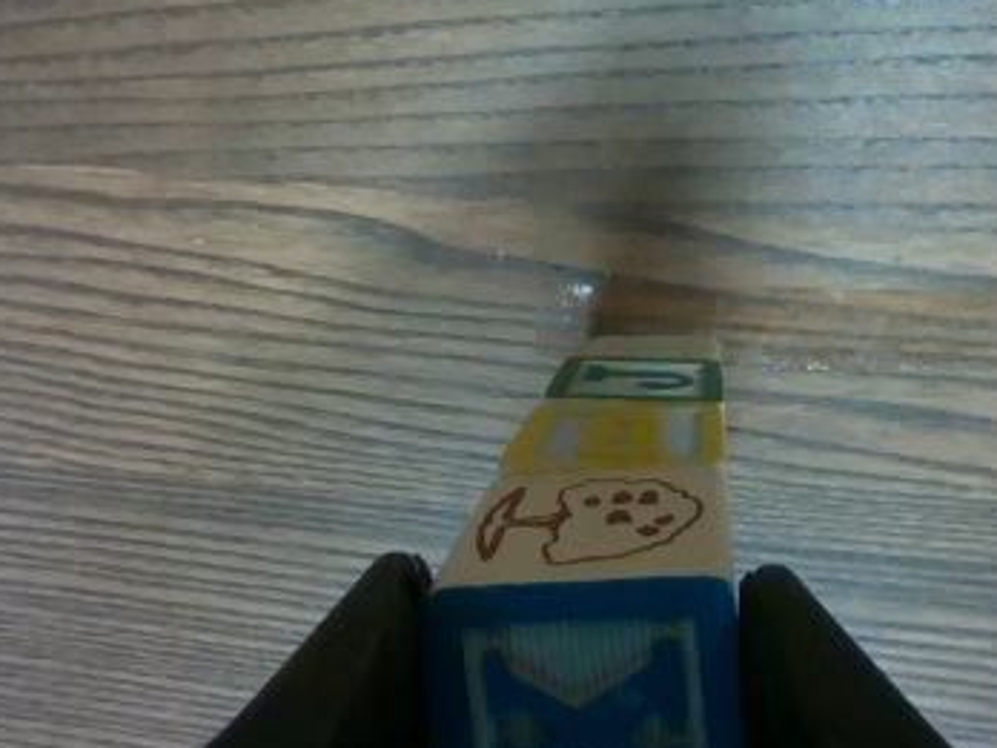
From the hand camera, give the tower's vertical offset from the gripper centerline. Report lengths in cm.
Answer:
1.0 cm up
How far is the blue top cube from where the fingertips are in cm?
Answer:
1.9 cm
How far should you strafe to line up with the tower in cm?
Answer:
0.1 cm to the left
